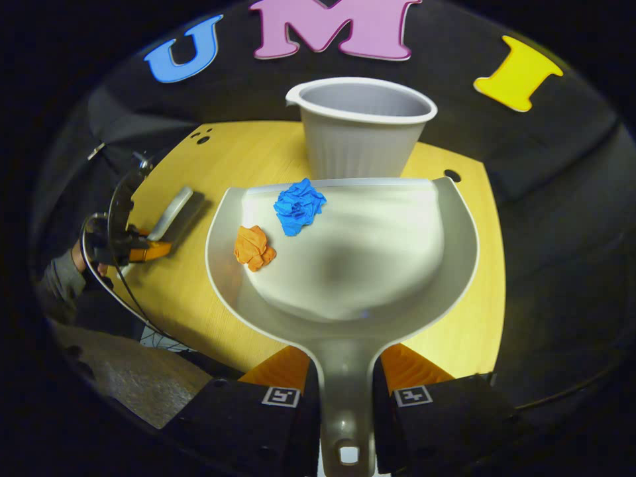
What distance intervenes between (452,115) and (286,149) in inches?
17.35

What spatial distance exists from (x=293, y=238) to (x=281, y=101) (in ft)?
1.810

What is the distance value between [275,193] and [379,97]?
312 mm

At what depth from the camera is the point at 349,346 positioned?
10.5 cm

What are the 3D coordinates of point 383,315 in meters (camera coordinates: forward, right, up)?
(0.137, 0.045, -0.062)

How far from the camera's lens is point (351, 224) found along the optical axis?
17.2 centimetres

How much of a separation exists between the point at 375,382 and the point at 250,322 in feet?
0.270

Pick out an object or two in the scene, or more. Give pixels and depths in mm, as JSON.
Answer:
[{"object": "orange paper ball", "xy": [253, 247], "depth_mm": 172}, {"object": "garbage bin", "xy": [360, 129], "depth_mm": 214}, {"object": "dustpan", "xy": [356, 252], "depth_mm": 165}, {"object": "blue paper ball", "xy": [299, 205], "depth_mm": 176}, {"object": "table", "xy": [197, 298], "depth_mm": 337}]

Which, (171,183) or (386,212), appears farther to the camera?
(171,183)

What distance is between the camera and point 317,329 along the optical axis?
0.436 feet

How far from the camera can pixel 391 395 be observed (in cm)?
6.1

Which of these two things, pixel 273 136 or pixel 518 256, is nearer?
pixel 518 256

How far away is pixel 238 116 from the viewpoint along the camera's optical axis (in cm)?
60.6

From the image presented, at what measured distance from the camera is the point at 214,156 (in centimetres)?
54.1

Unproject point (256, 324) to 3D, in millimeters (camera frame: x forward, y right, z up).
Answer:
(120, -41, -61)

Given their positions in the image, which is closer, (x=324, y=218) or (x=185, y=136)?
(x=324, y=218)

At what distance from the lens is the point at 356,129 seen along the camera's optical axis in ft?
0.708

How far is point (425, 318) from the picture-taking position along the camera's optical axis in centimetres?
10.7
